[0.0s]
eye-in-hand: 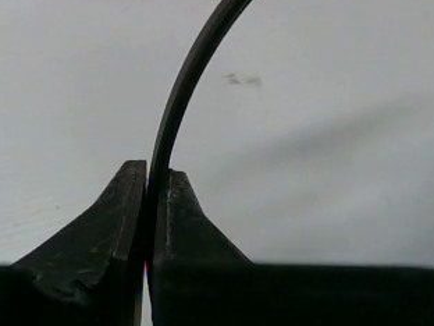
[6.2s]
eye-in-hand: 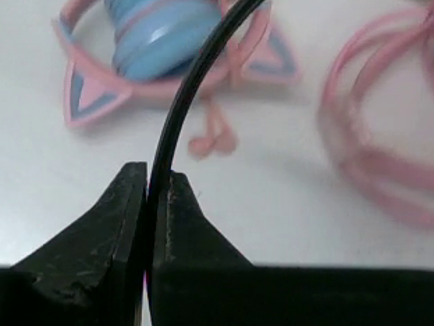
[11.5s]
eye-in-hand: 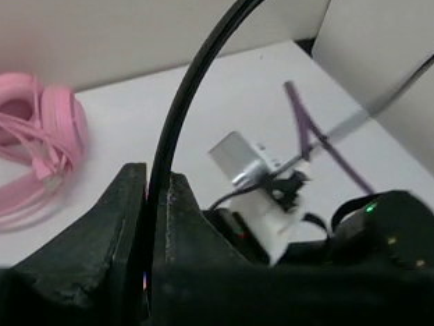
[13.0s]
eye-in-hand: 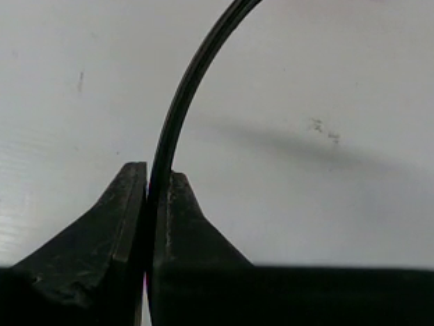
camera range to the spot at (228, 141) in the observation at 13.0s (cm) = 37.1
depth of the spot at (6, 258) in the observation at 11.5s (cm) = 62.9
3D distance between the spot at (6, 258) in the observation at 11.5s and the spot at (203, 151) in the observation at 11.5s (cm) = 31.3
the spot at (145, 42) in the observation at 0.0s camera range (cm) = 37.8
